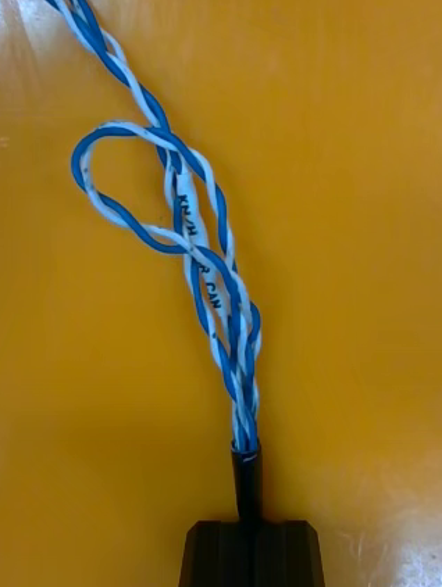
> Please report the distance between the lens and the point at (x=299, y=446). Report lengths in centimeters.
9.8 cm
> If I'm looking through this camera, how far away is the point at (x=432, y=13)? Report lengths in centimeters.
7.5 cm
> In this image, is the point at (x=20, y=147) over 6 cm away from the camera?
yes
